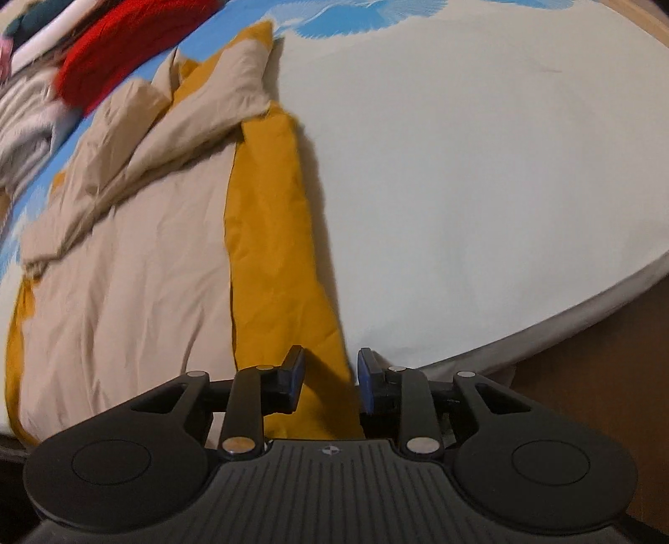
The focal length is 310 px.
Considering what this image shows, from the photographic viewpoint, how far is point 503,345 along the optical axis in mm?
152

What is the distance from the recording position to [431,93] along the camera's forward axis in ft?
0.754

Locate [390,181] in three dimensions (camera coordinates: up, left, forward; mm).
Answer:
(70, -40, 207)

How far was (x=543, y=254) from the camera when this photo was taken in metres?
0.158

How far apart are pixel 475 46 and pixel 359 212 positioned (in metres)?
0.255

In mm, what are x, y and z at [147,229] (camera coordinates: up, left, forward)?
(51, 181, 266)

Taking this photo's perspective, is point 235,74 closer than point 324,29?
Yes

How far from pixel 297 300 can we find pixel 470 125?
7.30 inches

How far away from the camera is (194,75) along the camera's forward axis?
1.152ft

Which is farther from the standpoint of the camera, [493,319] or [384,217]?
[384,217]

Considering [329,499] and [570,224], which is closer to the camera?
[329,499]

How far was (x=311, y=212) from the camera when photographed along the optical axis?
0.218 metres

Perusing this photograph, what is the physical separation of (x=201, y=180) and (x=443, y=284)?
22.9cm

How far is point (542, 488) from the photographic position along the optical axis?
1.51 inches

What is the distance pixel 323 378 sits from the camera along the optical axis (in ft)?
0.489

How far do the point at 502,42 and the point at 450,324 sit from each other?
0.328m

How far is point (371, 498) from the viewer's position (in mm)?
43
